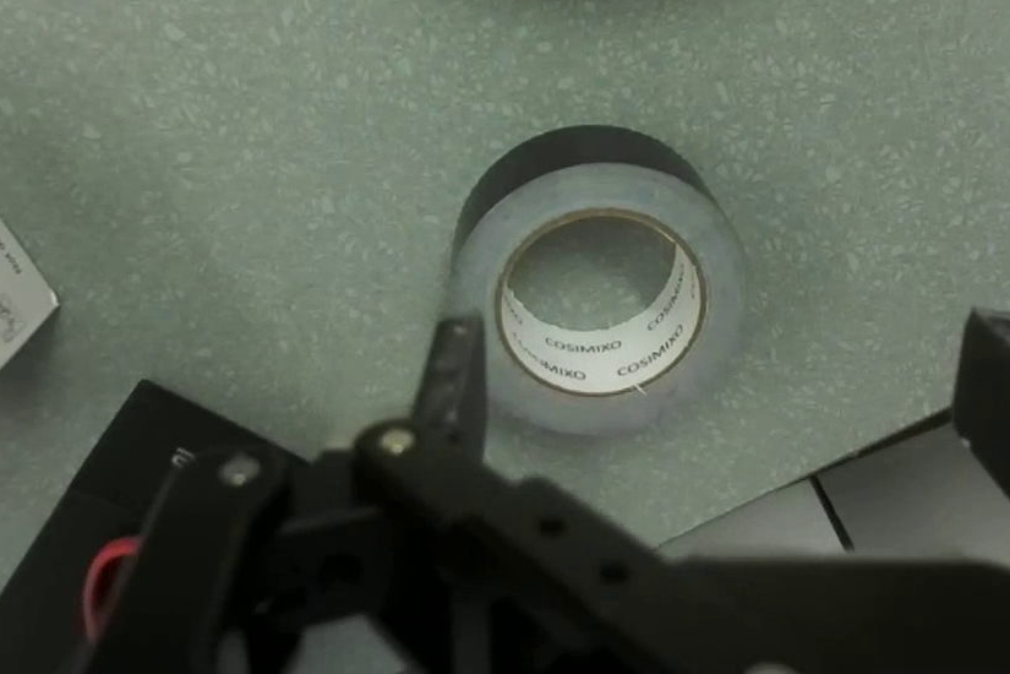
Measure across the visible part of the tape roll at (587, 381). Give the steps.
True size ≈ 12.2 cm
Edge pixels: (525, 142), (662, 412)
Size in pixels = √((662 - 525)² + (412 - 142)²) = 303 px
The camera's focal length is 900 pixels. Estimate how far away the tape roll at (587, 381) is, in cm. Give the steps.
Depth = focal length · true size / size in pixels = 900 · 12.2 / 303 = 36.2 cm
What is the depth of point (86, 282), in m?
0.386
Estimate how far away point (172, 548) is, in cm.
9.5
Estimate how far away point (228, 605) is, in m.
0.088
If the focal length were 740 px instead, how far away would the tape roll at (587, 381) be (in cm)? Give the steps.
Depth = focal length · true size / size in pixels = 740 · 12.2 / 303 = 29.8 cm
